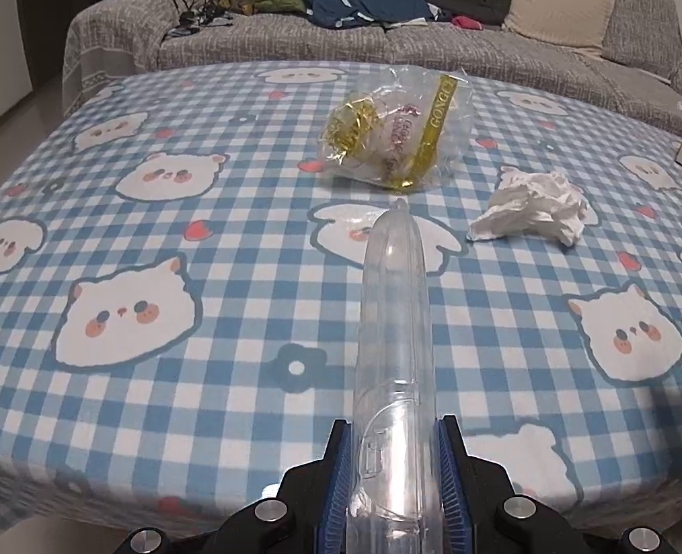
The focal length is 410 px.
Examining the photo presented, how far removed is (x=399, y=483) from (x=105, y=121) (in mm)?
545

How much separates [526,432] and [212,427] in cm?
15.9

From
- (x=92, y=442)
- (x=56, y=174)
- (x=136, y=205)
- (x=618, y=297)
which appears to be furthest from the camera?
(x=56, y=174)

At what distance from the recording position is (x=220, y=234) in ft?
0.94

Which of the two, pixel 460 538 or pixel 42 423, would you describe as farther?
pixel 42 423

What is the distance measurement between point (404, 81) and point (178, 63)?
0.90m

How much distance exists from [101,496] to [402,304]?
0.18 metres

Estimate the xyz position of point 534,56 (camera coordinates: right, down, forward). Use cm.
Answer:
(51.4, -64.9, 96.2)

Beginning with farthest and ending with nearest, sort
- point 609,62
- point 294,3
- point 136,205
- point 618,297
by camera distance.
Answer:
1. point 609,62
2. point 294,3
3. point 136,205
4. point 618,297

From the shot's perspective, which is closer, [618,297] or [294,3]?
[618,297]

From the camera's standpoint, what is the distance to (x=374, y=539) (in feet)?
0.33

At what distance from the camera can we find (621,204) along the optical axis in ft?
1.15

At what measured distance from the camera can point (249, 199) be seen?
12.43 inches

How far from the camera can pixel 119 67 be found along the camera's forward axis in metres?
0.93

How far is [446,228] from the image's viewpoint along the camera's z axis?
0.30m

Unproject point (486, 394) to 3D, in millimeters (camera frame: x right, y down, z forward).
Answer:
(76, 61, 202)

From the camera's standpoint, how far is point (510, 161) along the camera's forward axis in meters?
0.38

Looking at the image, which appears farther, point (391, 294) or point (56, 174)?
point (56, 174)

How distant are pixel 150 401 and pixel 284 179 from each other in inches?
8.14

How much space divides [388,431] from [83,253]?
0.900ft

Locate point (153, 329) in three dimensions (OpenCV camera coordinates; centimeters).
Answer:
(-11.3, 2.8, 22.8)

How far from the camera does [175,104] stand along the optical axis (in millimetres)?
466

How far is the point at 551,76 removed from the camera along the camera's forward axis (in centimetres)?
90.7
